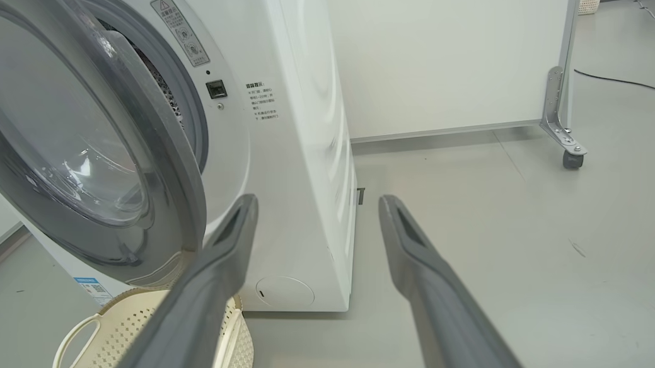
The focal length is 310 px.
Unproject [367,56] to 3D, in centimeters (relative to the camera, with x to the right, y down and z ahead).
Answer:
(10.9, -34.5, 83.9)

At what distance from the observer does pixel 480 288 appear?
58.9cm

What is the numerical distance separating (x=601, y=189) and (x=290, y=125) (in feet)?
2.550

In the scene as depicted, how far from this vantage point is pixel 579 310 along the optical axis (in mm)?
526

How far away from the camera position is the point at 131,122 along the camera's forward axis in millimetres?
224

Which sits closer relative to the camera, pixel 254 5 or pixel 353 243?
pixel 254 5

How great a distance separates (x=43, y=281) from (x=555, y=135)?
4.815 feet

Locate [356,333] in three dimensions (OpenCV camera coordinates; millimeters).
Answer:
(50, 261, 555)

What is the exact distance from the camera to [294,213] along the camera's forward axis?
0.433 m

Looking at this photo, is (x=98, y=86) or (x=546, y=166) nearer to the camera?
(x=98, y=86)

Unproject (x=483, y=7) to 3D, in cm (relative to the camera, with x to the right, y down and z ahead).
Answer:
(37.2, -42.0, 74.3)

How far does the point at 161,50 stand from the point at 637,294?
79.8 centimetres

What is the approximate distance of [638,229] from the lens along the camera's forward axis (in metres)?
0.633

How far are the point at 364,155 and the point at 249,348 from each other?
701 millimetres

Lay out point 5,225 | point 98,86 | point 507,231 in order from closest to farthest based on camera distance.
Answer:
point 98,86, point 507,231, point 5,225

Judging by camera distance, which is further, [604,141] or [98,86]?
[604,141]

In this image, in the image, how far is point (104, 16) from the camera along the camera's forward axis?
0.305m

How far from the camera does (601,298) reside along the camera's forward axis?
21.07 inches

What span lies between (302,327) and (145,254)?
1.040ft

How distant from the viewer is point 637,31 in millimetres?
1539

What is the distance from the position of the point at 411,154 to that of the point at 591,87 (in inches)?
30.25

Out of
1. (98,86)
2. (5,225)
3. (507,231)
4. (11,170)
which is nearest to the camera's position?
(98,86)

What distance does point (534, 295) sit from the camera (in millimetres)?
562
